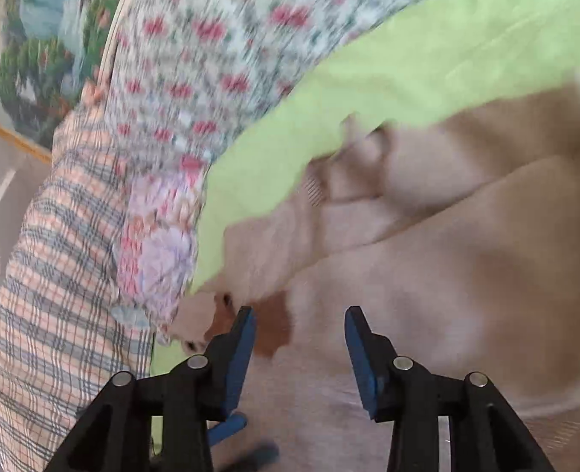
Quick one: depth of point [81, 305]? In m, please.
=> The depth is 0.469 m.
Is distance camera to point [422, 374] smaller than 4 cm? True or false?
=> false
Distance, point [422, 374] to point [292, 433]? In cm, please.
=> Estimated: 17.6 cm.
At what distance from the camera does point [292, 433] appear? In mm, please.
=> Looks like 180 mm.
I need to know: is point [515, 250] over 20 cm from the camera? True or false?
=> false
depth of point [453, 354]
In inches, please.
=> 4.9 in from the camera.
